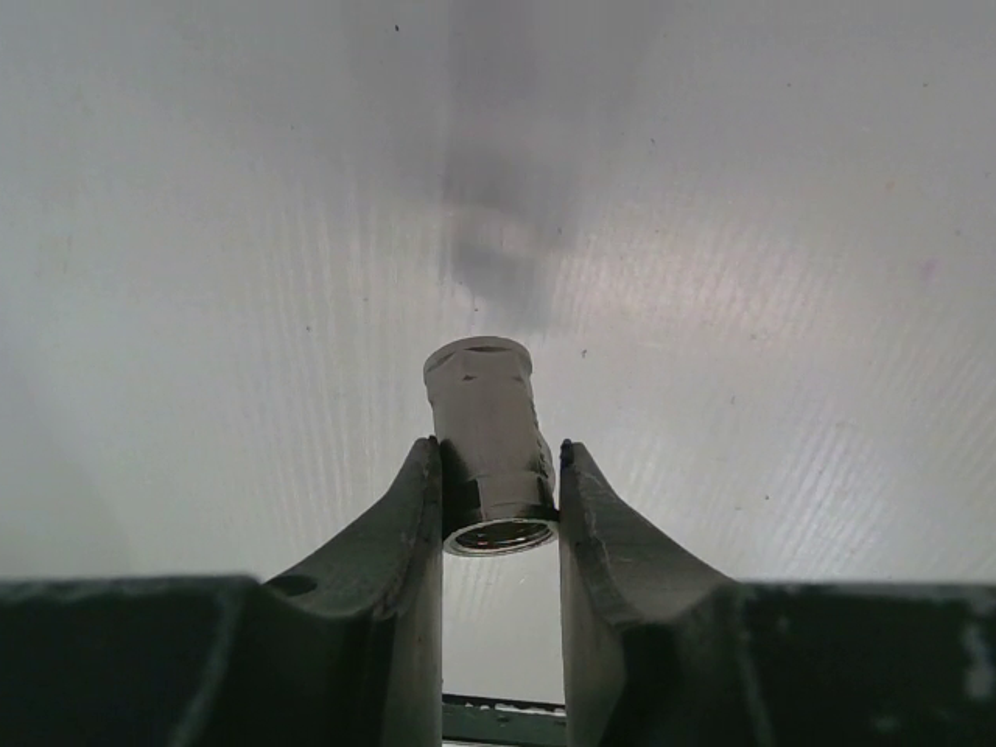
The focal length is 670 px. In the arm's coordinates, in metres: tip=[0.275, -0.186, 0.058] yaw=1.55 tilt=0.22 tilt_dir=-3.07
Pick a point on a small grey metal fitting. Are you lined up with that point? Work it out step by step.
Small grey metal fitting: at (500, 514)
Going straight down, the gripper lands at: (508, 455)
Offset right in the picture ≈ -0.001 m
Offset up in the picture ≈ 0.008 m, ignoring height (the point only appears below the landing spot because of the viewpoint)
Picture right, in the arm's axes = (cos(yaw), sin(yaw)) = (cos(1.55), sin(1.55)) = (0.021, 1.000)
Picture up, in the arm's axes = (-sin(yaw), cos(yaw)) = (-1.000, 0.021)
Move = offset right · picture right + offset up · picture up = -0.001 · (0.021, 1.000) + 0.008 · (-1.000, 0.021) = (-0.008, -0.001) m
Target = tip + move = (0.275, -0.186) + (-0.008, -0.001) = (0.267, -0.187) m
Distance to move = √((-0.008)² + (-0.001)²) = 0.008 m
Lined up (within 0.02 m)? 0.008 < 0.02, so yes
